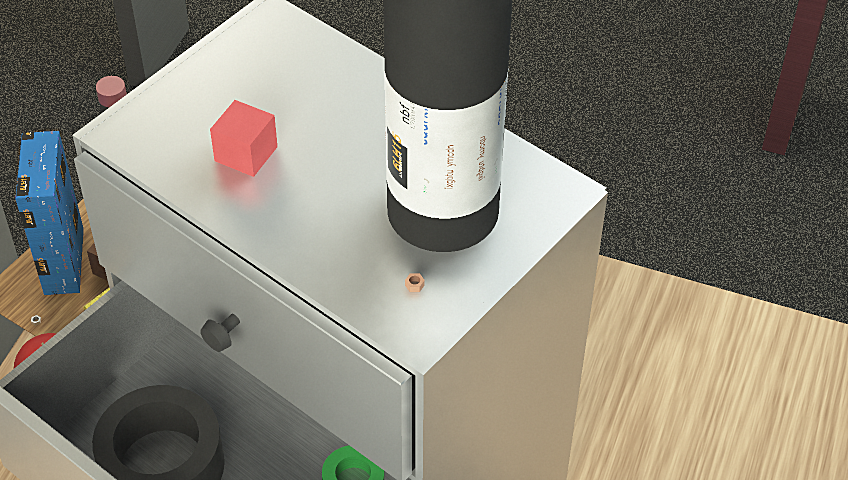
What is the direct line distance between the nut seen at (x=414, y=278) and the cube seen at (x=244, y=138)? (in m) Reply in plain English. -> The distance from the nut seen at (x=414, y=278) to the cube seen at (x=244, y=138) is 0.18m.
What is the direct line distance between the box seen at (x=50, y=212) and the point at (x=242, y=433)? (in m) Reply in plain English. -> The distance from the box seen at (x=50, y=212) to the point at (x=242, y=433) is 0.37m.
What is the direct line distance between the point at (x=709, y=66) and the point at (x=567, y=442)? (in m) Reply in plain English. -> The distance from the point at (x=709, y=66) to the point at (x=567, y=442) is 1.81m.
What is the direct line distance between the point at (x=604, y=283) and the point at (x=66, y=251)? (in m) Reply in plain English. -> The distance from the point at (x=604, y=283) to the point at (x=66, y=251) is 0.60m.
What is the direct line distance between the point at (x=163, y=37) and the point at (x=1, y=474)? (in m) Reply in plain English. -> The distance from the point at (x=163, y=37) to the point at (x=1, y=474) is 1.66m.
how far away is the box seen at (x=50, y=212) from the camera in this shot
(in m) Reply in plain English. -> The camera sees the box seen at (x=50, y=212) at a depth of 1.64m.
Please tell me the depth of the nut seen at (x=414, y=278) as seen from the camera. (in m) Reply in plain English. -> The range from the camera to the nut seen at (x=414, y=278) is 1.18m.
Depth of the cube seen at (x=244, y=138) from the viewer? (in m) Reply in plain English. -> Relative to the camera, the cube seen at (x=244, y=138) sits at a depth of 1.22m.
